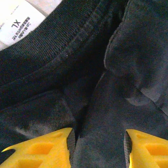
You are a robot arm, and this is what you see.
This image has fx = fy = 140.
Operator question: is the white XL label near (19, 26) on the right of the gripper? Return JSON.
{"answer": false}
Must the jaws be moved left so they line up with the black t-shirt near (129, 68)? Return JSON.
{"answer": false}
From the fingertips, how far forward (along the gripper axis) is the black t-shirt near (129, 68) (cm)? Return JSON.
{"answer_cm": 3.8}
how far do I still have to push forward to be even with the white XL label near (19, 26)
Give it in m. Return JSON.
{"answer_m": 0.031}
